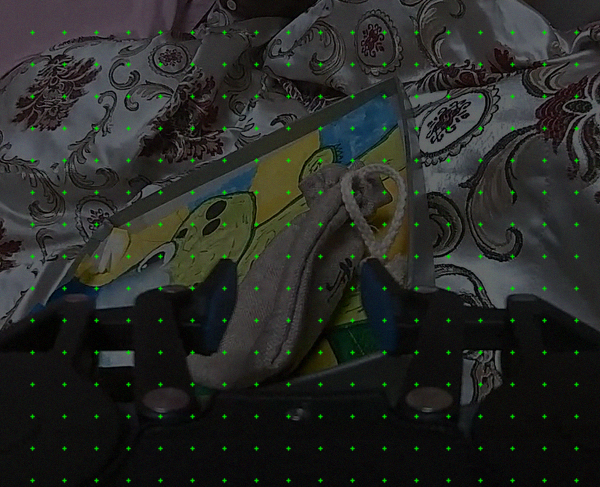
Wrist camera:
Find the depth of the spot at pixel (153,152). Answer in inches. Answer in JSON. {"result_in": 24.3}
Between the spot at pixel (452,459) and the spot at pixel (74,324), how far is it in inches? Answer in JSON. {"result_in": 2.9}
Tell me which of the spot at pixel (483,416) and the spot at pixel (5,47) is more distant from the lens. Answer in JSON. {"result": "spot at pixel (5,47)"}
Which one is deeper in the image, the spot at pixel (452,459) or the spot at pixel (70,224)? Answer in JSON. {"result": "spot at pixel (70,224)"}
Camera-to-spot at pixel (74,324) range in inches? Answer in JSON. {"result_in": 3.3}
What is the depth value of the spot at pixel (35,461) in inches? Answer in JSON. {"result_in": 1.8}
